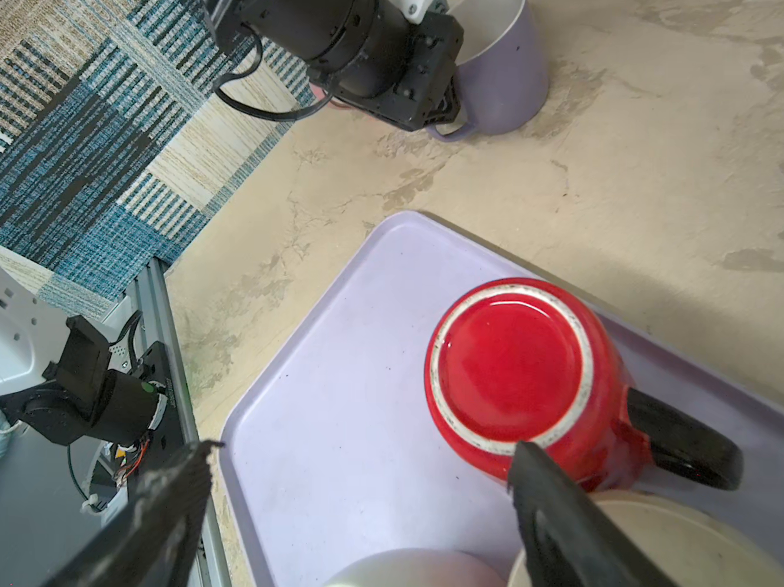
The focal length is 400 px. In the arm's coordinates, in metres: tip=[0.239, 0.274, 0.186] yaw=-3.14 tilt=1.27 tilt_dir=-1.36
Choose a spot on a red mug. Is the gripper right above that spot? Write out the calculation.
Red mug: at (514, 365)
Going straight down, the gripper lands at: (541, 550)
Gap right in the picture ≈ 0.027 m, after correcting for the viewing angle (in raw pixels, the point is left of the landing spot)
Gap up in the picture ≈ 0.051 m
Picture right, in the arm's axes = (cos(yaw), sin(yaw)) = (cos(-3.14), sin(-3.14)) = (-1.000, -0.002)
Picture up, in the arm's axes = (-sin(yaw), cos(yaw)) = (0.002, -1.000)
Move = gap right · picture right + gap up · picture up = 0.027 · (-1.000, -0.002) + 0.051 · (0.002, -1.000) = (-0.027, -0.051) m
Goal = tip + move = (0.239, 0.274) + (-0.027, -0.051) = (0.212, 0.223) m
Length of the move = √((-0.027)² + (-0.051)²) = 0.058 m
Lined up (within 0.02 m)? 0.058 ≥ 0.02, so no
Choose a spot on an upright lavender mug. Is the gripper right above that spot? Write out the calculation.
Upright lavender mug: at (506, 65)
Going straight down, the gripper lands at: (541, 550)
Gap right in the picture ≈ 0.076 m, after correcting for the viewing angle (in raw pixels, the point is left of the landing spot)
Gap up in the picture ≈ 0.276 m
Picture right, in the arm's axes = (cos(yaw), sin(yaw)) = (cos(-3.14), sin(-3.14)) = (-1.000, -0.002)
Picture up, in the arm's axes = (-sin(yaw), cos(yaw)) = (0.002, -1.000)
Move = gap right · picture right + gap up · picture up = 0.076 · (-1.000, -0.002) + 0.276 · (0.002, -1.000) = (-0.075, -0.276) m
Goal = tip + move = (0.239, 0.274) + (-0.075, -0.276) = (0.164, -0.002) m
Length of the move = √((-0.075)² + (-0.276)²) = 0.286 m
Lined up (within 0.02 m)? 0.286 ≥ 0.02, so no
